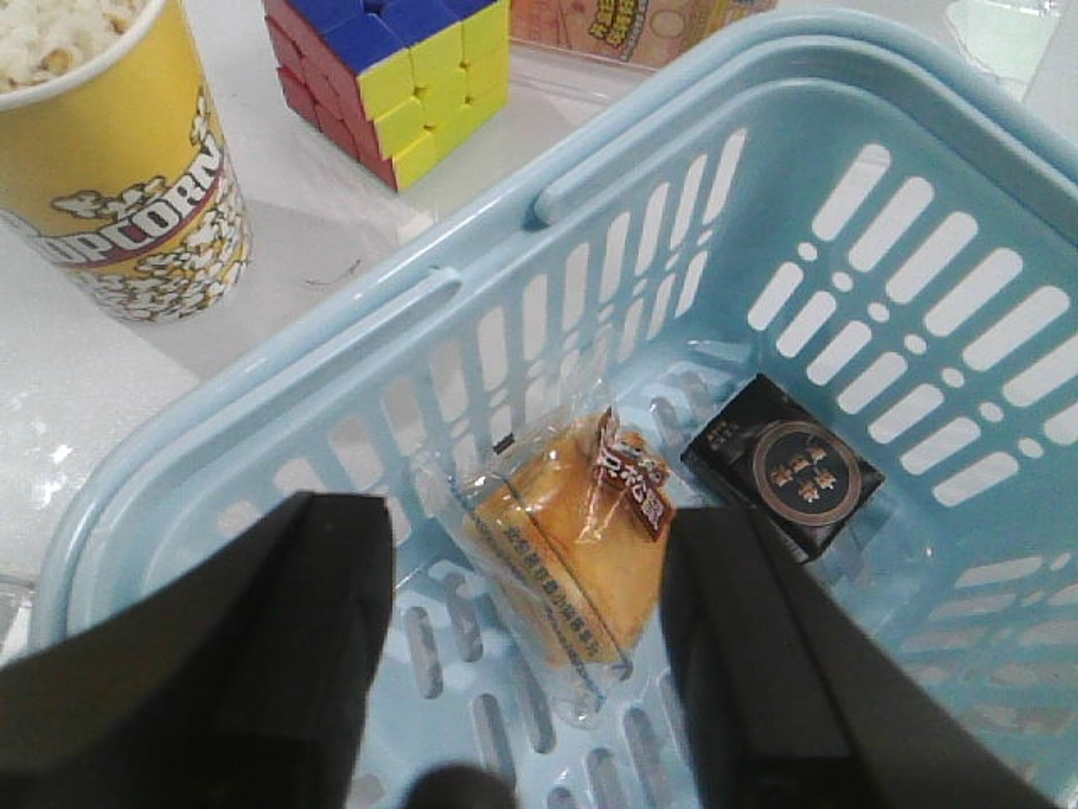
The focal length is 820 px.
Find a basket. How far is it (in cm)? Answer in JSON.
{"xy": [814, 206], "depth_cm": 33.1}
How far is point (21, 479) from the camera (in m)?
0.386
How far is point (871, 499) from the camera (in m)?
0.389
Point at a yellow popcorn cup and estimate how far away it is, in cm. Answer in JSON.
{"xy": [118, 177], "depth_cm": 31.2}
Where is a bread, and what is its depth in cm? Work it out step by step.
Position in the image: (570, 538)
Edge pixels: (525, 463), (650, 616)
Size in the image = sqrt((650 - 525)^2 + (616 - 463)^2) = 198 px
Physical size: about 7.8 cm
Distance from the camera = focal length * physical size / size in the image = 820 * 7.8 / 198 = 32.3 cm
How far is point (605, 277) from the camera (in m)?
0.308
